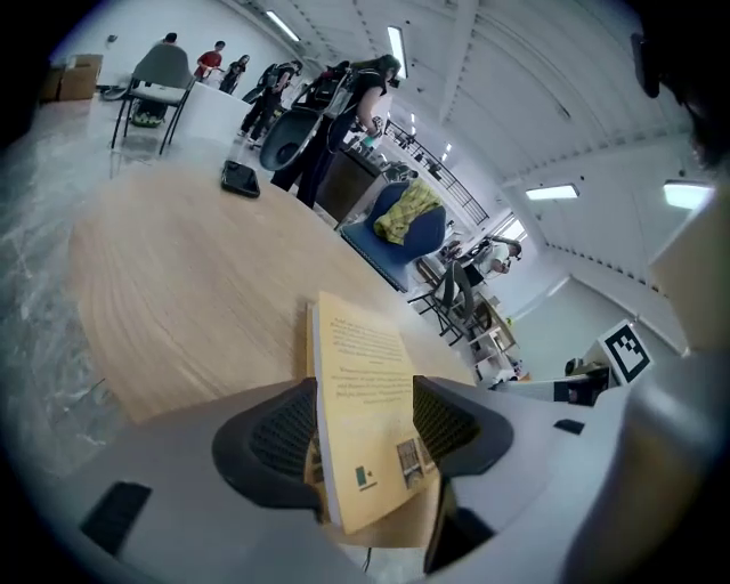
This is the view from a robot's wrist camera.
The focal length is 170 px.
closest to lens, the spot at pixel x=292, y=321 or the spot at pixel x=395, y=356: the spot at pixel x=292, y=321
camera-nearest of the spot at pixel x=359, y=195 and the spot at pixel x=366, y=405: the spot at pixel x=366, y=405
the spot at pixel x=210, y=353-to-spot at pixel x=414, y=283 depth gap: 2520 mm
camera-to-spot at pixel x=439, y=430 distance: 64 mm
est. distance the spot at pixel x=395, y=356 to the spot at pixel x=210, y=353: 222 mm
